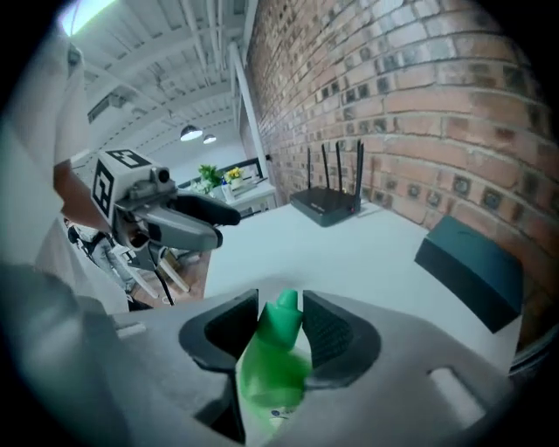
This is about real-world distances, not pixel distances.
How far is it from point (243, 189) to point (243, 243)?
0.68m

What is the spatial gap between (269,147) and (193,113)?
3.72 meters

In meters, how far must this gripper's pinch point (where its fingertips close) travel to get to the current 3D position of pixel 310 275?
0.18

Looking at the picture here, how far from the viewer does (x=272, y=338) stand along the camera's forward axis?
0.08 m

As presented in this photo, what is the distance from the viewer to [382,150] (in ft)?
1.07

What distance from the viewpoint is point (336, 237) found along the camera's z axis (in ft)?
1.12

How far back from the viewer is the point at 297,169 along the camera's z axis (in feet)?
3.33

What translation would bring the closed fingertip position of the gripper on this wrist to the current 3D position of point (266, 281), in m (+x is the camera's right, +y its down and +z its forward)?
(-0.021, 0.067, 0.163)

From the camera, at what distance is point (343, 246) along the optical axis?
0.30 metres

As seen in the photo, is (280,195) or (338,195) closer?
(338,195)

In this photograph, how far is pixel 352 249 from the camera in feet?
0.95

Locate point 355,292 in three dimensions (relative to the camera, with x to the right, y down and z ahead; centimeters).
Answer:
(13.4, 12.1, 20.4)

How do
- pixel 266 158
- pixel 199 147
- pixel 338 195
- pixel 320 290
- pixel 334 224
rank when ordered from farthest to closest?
pixel 199 147 → pixel 266 158 → pixel 338 195 → pixel 334 224 → pixel 320 290

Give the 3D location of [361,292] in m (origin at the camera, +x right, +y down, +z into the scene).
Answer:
(0.145, 0.121, 0.200)

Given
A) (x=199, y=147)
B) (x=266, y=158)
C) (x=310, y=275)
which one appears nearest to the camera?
(x=310, y=275)

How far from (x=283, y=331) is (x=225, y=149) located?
5.76 m

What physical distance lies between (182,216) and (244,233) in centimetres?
34.4

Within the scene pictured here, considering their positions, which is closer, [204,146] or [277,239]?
[277,239]

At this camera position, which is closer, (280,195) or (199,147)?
(280,195)

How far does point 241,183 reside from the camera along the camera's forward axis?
1164mm

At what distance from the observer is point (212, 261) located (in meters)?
0.36

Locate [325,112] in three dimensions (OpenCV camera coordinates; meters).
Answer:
(0.207, -0.520, 0.479)

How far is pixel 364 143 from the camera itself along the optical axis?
1.244 feet

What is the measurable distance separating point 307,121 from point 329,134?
220 mm

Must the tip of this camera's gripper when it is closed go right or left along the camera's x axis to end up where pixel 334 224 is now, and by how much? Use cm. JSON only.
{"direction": "right", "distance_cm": 17.5}

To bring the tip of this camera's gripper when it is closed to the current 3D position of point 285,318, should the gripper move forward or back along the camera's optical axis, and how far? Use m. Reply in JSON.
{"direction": "back", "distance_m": 0.019}

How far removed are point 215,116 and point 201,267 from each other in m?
4.86
